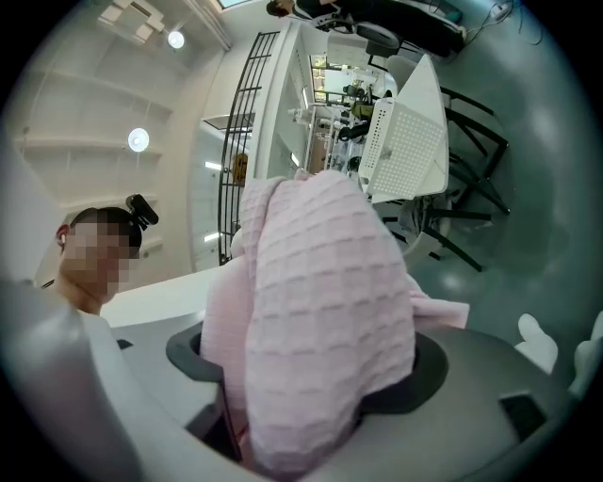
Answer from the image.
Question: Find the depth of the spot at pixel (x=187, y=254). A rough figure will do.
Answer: Around 4.0 meters.

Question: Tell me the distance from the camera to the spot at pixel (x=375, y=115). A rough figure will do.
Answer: Around 0.5 meters.

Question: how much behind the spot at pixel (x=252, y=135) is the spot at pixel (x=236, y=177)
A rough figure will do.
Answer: Around 0.7 meters.

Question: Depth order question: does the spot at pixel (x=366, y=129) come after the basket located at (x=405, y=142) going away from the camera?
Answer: Yep.

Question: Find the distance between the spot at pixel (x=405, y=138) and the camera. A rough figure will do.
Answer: Around 0.3 meters.

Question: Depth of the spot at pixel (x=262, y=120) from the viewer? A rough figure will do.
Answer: Around 2.6 meters.

